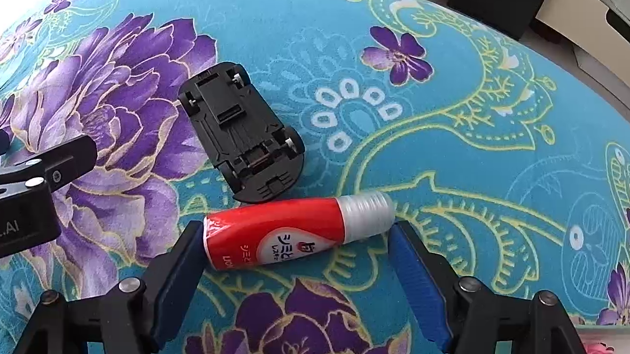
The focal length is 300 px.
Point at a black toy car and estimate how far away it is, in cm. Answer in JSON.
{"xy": [256, 152], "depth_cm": 11.9}
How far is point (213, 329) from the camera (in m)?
0.10
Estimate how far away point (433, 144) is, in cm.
13.8
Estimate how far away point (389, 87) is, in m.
0.15
